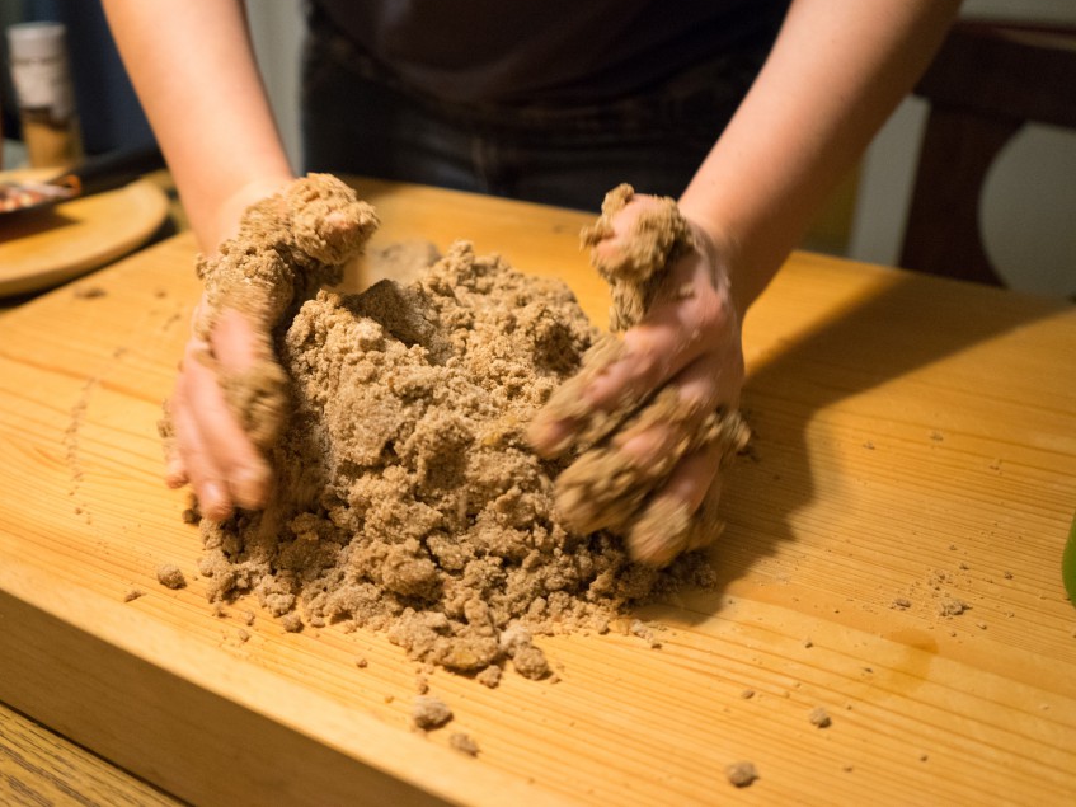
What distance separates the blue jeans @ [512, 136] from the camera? Approximately 105.6cm.
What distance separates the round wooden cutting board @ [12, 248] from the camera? Approximately 104.9cm.
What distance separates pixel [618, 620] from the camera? Approximately 68.0cm.
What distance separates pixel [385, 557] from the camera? Approximately 68.2cm.
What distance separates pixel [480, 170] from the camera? Approximately 108.9cm.
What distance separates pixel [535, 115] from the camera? Approximately 102.8cm.
